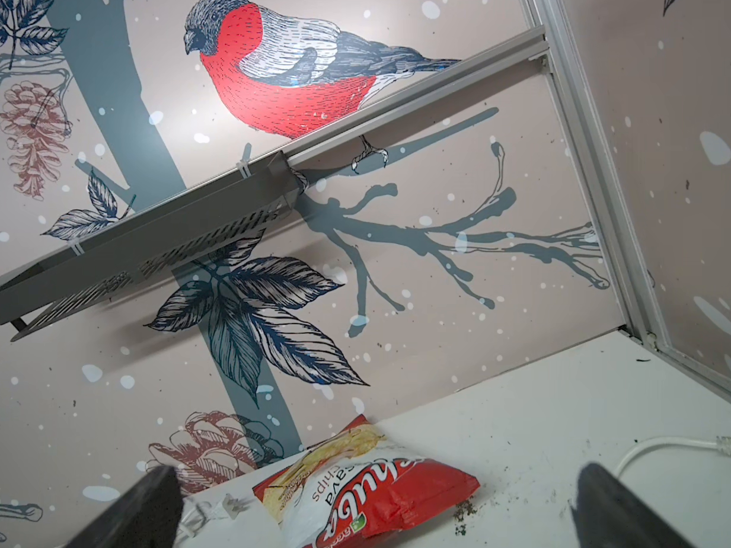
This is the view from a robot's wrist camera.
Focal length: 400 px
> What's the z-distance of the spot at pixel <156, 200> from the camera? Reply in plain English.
Maybe 64.7 centimeters.
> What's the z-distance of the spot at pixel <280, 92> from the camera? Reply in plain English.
Maybe 60.2 centimeters.
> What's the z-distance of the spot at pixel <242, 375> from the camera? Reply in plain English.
Maybe 68.6 centimeters.
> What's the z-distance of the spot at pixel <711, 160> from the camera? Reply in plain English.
Maybe 35.7 centimeters.
